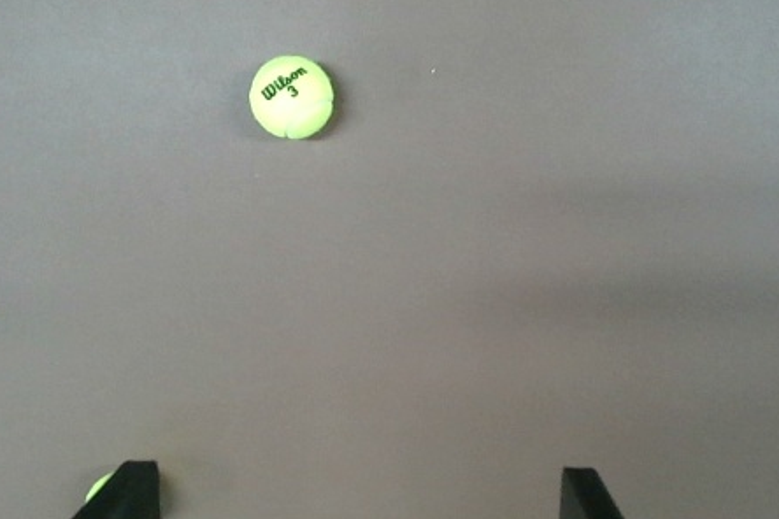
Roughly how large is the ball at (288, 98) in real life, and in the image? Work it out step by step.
Real size ≈ 6.8 cm
Edge pixels: (250, 98), (334, 98)
Size in the image = 334 − 250 = 84 px
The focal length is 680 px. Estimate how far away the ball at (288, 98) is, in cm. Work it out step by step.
Distance from the camera = focal length × real size / size in the image = 680 × 6.8 / 84 = 55.0 cm
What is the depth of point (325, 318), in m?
0.641
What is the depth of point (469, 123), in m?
0.607
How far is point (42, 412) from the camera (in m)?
0.662
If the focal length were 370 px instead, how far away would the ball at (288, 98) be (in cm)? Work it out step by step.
Distance from the camera = focal length × real size / size in the image = 370 × 6.8 / 84 = 30.0 cm
